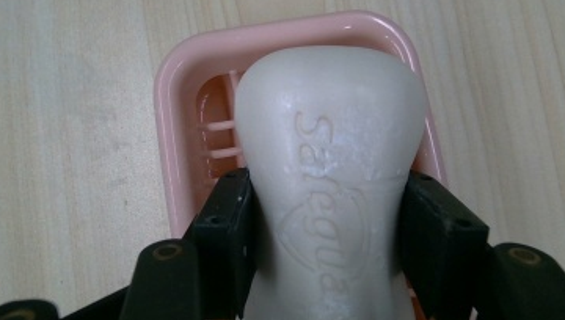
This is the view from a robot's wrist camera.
how far is it the spot at pixel 43,245 to the spot at pixel 371,135
(Unit: centimetres) Roughly is fine. Digits only.
13
Which one is closer up, the spot at pixel 308,35 or the white soap bar located at 333,174?
white soap bar located at 333,174
camera distance: the spot at pixel 123,76 less than the spot at pixel 270,220? (Y/N)
N
what's the real distance the spot at pixel 308,35 to the spot at pixel 338,236
(Unit: centimetres) Roughly is fine. Digits only.
6
Does the spot at pixel 43,245 fall at a range of less than 30 cm from the camera? (Y/N)
Y
Report the depth value at the spot at pixel 297,99. (Unit: centimetres) Roughly is fine. Digits only.
7
